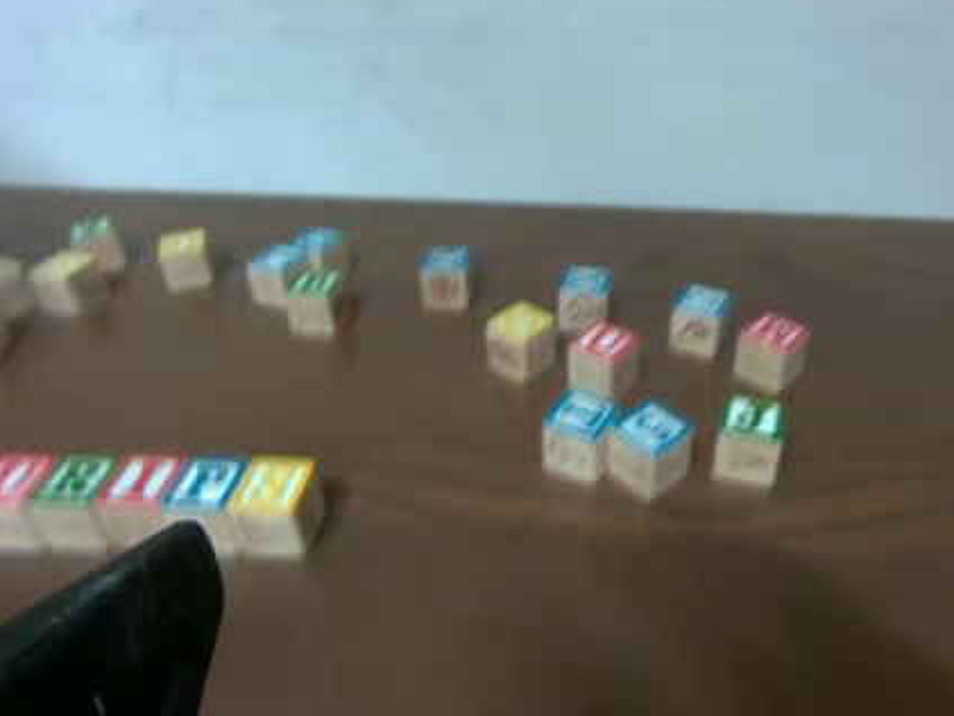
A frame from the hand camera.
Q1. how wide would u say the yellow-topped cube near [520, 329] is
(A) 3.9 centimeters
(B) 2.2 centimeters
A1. (A) 3.9 centimeters

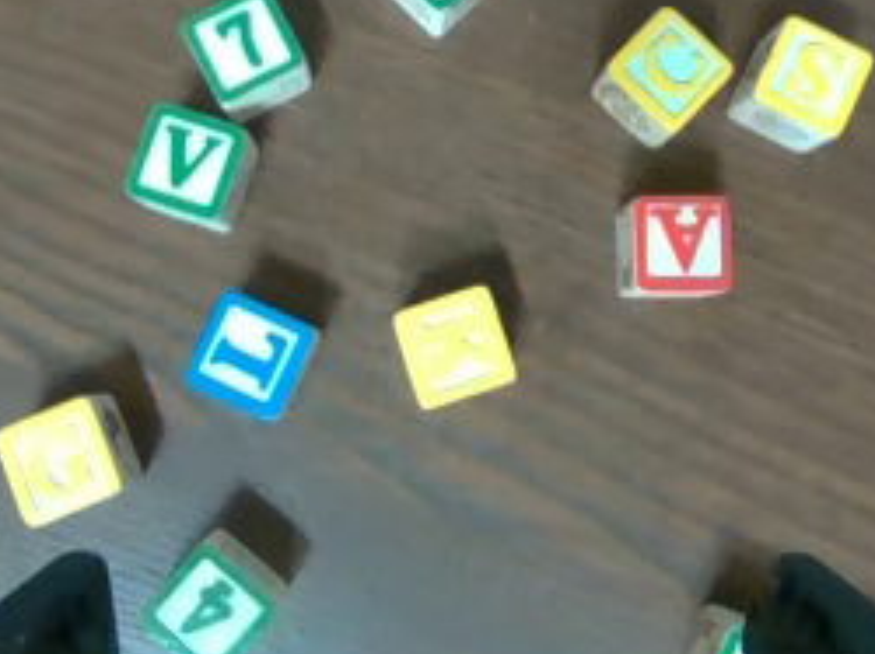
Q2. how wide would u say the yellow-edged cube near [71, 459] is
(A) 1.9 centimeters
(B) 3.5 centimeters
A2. (B) 3.5 centimeters

